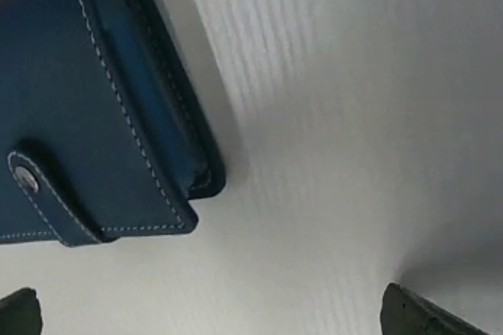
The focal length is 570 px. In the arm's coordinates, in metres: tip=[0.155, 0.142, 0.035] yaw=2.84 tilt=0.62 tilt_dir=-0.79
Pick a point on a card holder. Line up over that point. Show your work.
Card holder: at (51, 103)
Spot straight below the gripper: (263, 246)
Gap right in the image: about -0.055 m
Gap up in the image: about 0.039 m
Image right, in the arm's axes = (cos(yaw), sin(yaw)) = (cos(2.84), sin(2.84)) = (-0.955, 0.297)
Image up, in the arm's axes = (-sin(yaw), cos(yaw)) = (-0.297, -0.955)
Move = gap right * image right + gap up * image up = -0.055 * (-0.955, 0.297) + 0.039 * (-0.297, -0.955) = (0.041, -0.054) m
New position = tip + move = (0.155, 0.142) + (0.041, -0.054) = (0.196, 0.088) m
Length of the move = sqrt(0.041^2 + (-0.054)^2) = 0.068 m
Lined up before moving (within 0.02 m)? 0.068 >= 0.02, so no
